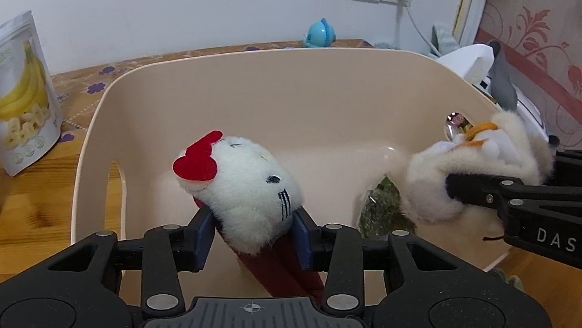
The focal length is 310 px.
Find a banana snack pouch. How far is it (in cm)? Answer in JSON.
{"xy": [4, 86], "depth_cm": 23.9}
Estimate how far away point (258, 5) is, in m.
0.504
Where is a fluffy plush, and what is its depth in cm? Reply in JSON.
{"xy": [501, 145], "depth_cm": 13.3}
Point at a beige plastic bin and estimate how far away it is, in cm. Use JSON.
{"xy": [344, 118], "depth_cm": 29.6}
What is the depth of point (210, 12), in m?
0.486
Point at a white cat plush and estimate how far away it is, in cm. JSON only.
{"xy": [232, 175], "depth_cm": 14.3}
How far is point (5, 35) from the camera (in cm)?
23.0
